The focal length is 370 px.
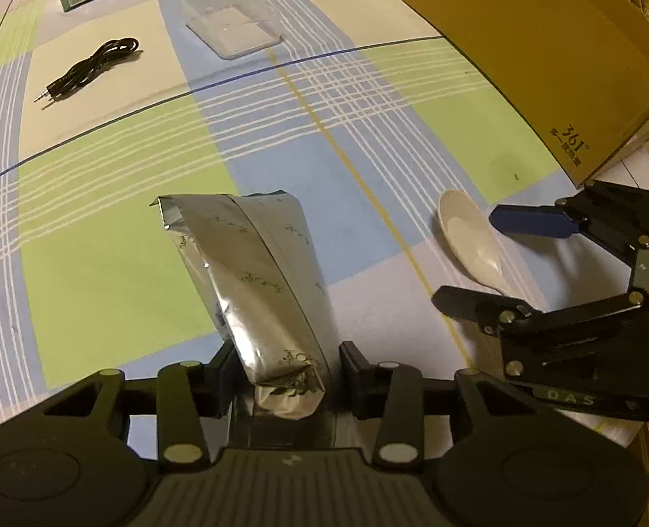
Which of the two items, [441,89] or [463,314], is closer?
[463,314]

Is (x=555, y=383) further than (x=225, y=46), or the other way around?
(x=225, y=46)

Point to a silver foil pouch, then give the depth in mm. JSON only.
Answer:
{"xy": [248, 266], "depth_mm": 121}

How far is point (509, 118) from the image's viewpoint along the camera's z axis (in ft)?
0.884

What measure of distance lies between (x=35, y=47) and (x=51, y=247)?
260mm

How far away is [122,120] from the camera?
0.718 ft

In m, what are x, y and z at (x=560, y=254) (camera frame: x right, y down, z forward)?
(0.168, -0.006, 0.224)

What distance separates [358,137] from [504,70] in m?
0.162

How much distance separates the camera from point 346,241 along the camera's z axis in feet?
0.674

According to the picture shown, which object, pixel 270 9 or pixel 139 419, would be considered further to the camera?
pixel 270 9

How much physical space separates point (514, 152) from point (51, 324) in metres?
0.338

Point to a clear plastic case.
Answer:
[234, 29]

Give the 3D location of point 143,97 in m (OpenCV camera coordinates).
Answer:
(-0.131, -0.124, 0.229)

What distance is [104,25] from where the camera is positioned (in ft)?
0.853

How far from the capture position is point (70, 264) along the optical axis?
0.177 meters

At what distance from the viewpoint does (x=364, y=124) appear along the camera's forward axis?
24.2 cm

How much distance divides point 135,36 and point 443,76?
27.6 cm

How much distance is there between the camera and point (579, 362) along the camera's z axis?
0.376ft

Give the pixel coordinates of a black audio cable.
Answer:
(85, 69)

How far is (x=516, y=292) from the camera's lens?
0.681 ft
